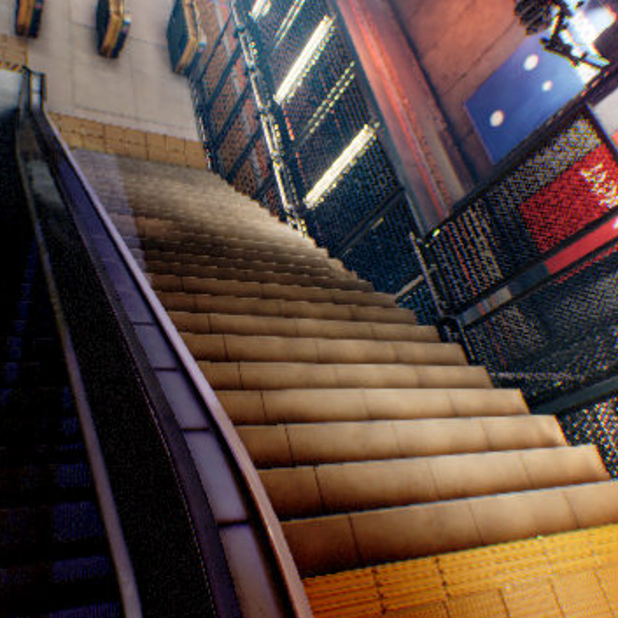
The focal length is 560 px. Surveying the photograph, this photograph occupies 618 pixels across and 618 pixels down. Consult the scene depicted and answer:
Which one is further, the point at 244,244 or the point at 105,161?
the point at 105,161

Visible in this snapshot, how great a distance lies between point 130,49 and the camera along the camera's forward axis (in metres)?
14.0

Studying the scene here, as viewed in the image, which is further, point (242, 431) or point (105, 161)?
point (105, 161)

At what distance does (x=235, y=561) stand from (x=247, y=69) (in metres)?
11.3

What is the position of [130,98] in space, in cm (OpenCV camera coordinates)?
(-444, -518, 1310)

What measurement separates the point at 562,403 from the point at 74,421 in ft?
39.1

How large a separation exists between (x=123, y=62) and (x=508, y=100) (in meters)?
11.2

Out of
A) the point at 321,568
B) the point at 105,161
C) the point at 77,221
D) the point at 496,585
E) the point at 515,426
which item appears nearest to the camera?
the point at 321,568

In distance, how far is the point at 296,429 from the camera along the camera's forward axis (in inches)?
168

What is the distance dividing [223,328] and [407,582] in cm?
282

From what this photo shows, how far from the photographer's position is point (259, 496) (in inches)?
101

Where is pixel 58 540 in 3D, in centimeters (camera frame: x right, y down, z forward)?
(-151, 138, 319)

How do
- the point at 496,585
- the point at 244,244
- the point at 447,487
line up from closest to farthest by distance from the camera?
the point at 496,585 < the point at 447,487 < the point at 244,244

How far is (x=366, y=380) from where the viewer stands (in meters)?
5.60

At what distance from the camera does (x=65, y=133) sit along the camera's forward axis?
11.5 meters

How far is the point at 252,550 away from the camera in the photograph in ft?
7.77

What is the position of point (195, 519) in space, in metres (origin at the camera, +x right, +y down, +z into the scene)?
(-0.48, 0.86, 2.28)

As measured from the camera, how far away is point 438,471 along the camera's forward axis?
4492mm

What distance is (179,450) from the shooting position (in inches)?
99.8

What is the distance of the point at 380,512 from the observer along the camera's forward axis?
3.74 m

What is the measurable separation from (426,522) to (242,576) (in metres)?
1.95

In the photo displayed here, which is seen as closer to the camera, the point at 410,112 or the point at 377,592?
the point at 377,592

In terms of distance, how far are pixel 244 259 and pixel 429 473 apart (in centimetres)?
427
